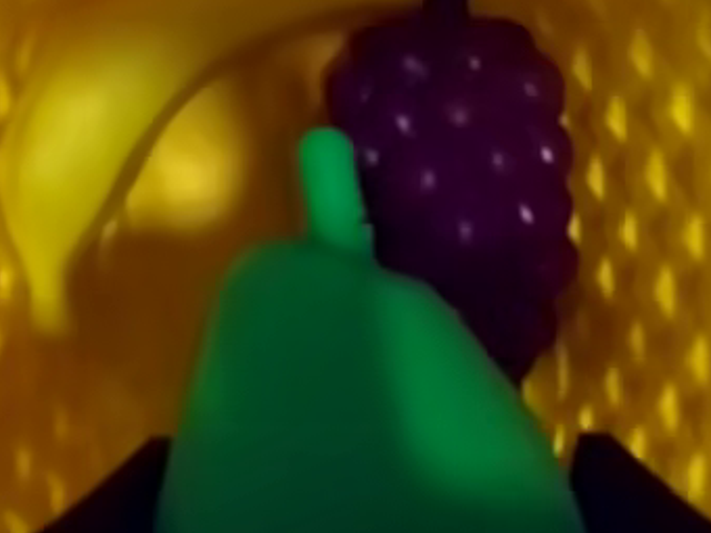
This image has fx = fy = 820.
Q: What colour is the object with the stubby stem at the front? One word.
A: Green
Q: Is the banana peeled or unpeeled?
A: The banana is unpeeled.
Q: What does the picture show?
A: A close-up of a green object with a stubby stem in front of a dark purple bunch of grapes and a yellow banana, against a textured yellow-orange surface.
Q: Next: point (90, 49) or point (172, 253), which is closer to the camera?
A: Point (90, 49) is closest.
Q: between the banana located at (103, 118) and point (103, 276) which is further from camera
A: Point (103, 276).
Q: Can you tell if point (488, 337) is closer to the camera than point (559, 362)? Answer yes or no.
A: yes
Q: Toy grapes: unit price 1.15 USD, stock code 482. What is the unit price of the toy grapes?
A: 1.15 USD
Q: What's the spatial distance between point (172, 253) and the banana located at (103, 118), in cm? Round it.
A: Roughly 5 centimeters.
